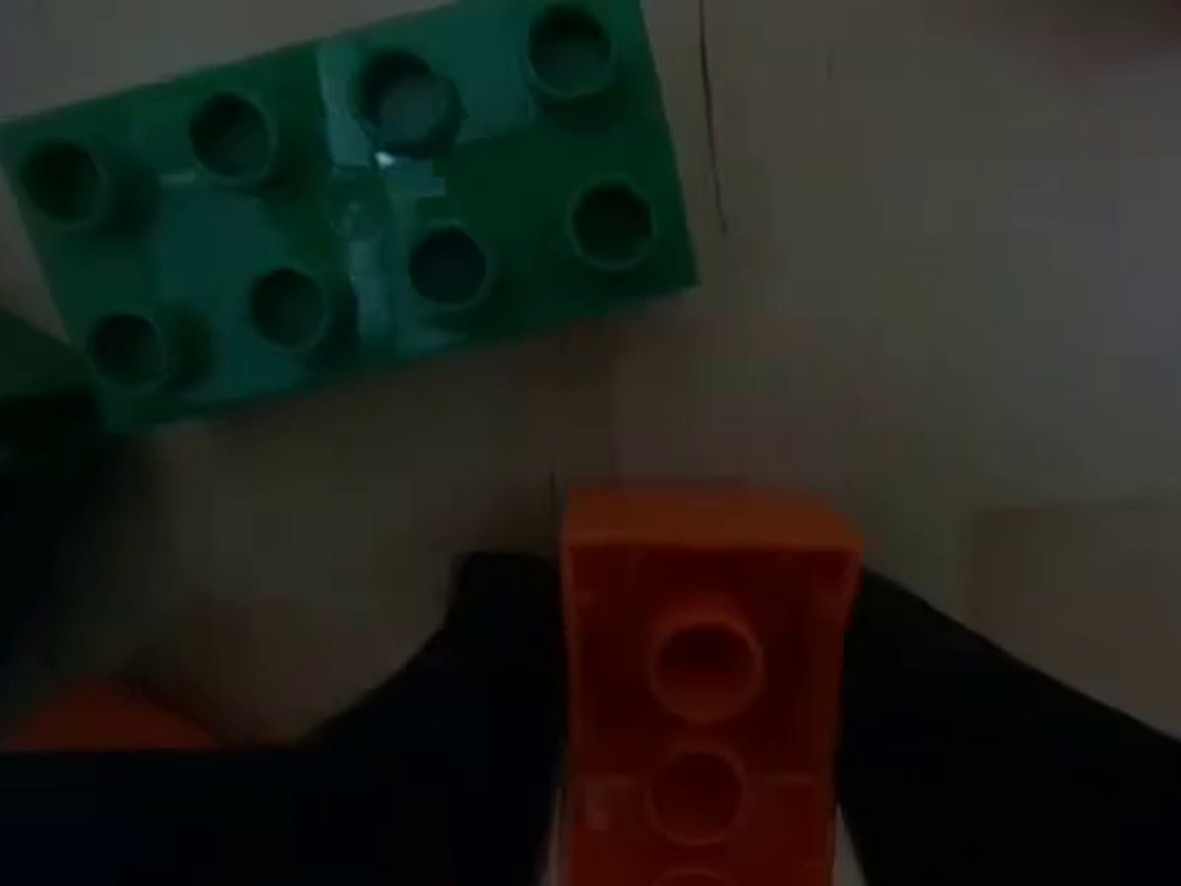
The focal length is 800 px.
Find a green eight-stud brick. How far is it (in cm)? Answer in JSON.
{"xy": [353, 210], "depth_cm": 7.7}
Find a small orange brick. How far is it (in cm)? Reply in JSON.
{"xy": [709, 579], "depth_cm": 8.2}
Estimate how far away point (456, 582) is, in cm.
9.9
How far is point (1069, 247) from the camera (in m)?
0.090
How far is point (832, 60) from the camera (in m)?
0.084
